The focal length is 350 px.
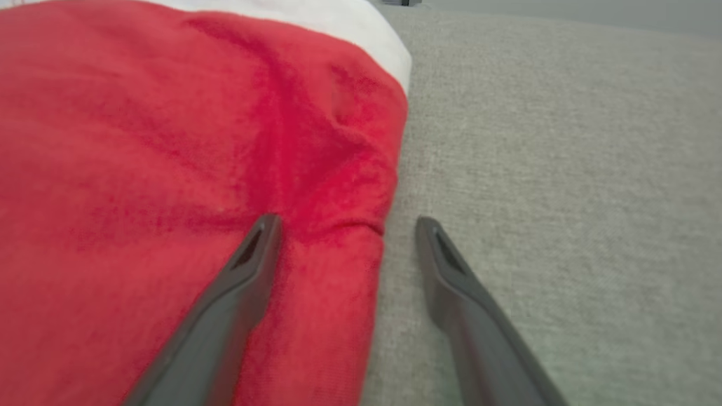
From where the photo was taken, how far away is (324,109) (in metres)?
0.098

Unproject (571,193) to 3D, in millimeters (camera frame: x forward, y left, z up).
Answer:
(116, -71, 3)

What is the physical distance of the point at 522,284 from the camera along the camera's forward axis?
9.5 centimetres

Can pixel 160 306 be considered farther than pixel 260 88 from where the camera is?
No

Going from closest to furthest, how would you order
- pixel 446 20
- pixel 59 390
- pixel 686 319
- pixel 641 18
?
pixel 59 390
pixel 686 319
pixel 446 20
pixel 641 18

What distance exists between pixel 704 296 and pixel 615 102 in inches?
3.65

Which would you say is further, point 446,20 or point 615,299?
point 446,20

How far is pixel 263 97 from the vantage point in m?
0.103

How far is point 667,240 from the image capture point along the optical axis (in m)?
0.105

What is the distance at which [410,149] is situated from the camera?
0.417 feet

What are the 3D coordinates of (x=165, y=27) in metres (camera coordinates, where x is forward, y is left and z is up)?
(0.106, 0.062, 0.056)

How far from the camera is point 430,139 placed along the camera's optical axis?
0.429ft

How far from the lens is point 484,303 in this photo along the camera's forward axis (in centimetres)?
7.6

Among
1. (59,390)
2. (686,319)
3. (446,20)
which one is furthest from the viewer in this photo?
(446,20)

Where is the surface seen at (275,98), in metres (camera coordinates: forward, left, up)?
(0.103, 0.026, 0.032)

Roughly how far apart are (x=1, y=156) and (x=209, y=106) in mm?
53

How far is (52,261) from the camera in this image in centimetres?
7.8

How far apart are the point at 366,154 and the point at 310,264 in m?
0.035

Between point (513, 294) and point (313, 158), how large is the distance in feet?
0.219

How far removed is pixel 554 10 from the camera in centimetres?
45.1

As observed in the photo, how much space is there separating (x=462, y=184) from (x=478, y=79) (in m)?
0.069

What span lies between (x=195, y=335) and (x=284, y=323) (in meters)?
0.022

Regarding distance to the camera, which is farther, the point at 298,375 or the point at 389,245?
the point at 389,245
